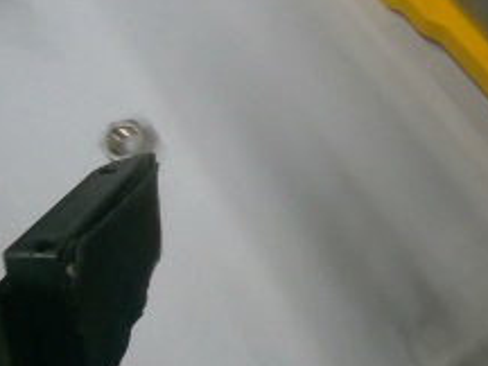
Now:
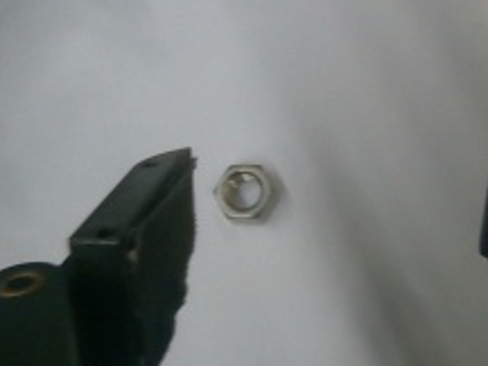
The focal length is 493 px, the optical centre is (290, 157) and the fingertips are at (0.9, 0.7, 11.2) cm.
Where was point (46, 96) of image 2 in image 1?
out of view
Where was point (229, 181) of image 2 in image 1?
[113, 136]
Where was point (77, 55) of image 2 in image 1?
out of view
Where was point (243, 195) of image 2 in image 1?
[126, 146]
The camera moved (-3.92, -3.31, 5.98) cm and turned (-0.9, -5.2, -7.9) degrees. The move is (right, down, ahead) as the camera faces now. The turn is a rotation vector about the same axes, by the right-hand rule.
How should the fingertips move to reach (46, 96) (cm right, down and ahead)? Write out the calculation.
Match in image 1: out of view, so can't triangulate
Depth ≈ 21.6 cm
Right of the camera = (x − centre x) × depth / focal length = (46 − 290) × 21.6 / 493 = -10.7 cm
Down from the camera = (y − centre y) × depth / focal length = (96 − 157) × 21.6 / 493 = -2.7 cm
Offset = (right, down, depth) − fingertips = (-10.7, -2.7, 21.6) − (0.9, 0.7, 11.2) = (-11.6, -3.4, 10.4) cm
Would the fingertips close on that exact spot? no
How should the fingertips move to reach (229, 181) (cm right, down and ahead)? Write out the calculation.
Match in image 1: (113, 136)
Lens distortion: small
Corrected for the turn = (113, 136) rotated by (0.9, 5.2, 7.9) degrees = (167, 108)
Shift in y = 108 − 181 = -73 px
Pixels from centre = 108 − 157 = -49 px
Depth = (focal length × move down − pixels from centre × move ahead) / shift = (493 × (-3.31) − (-49) × 5.98) / (-73) = (-1631.83 − (-293.02)) / (-73) = -1338.81 / (-73) = 18.3 cm
Right of the camera = (x − centre x) × depth / focal length = (229 − 290) × 18.3 / 493 = -2.3 cm
Down from the camera = (y − centre y) × depth / focal length = (181 − 157) × 18.3 / 493 = 0.9 cm
Offset = (right, down, depth) − fingertips = (-2.3, 0.9, 18.3) − (0.9, 0.7, 11.2) = (-3.2, 0.2, 7.1) cm
Would the fingertips close on that exact spot? no
